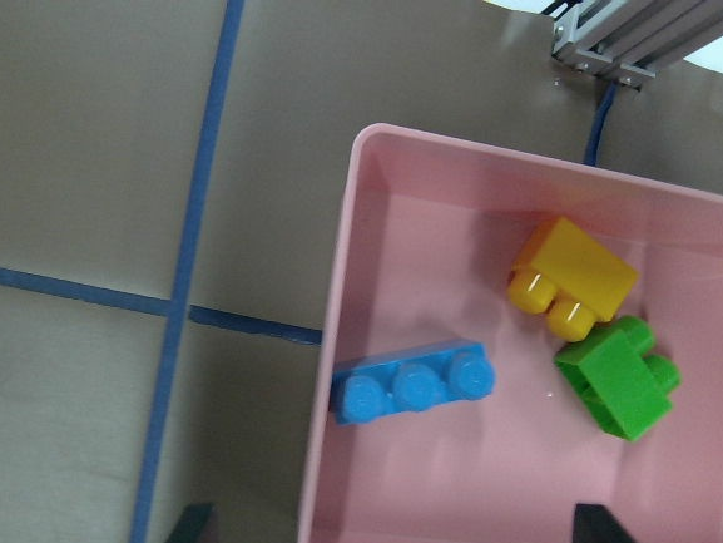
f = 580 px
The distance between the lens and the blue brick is 31.7 centimeters.
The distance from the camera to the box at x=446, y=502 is 38.3 centimeters.
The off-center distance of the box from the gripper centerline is 4.7 centimeters to the right.
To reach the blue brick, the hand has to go right.
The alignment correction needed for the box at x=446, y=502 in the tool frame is 4.7 centimeters to the right and 9.8 centimeters down.
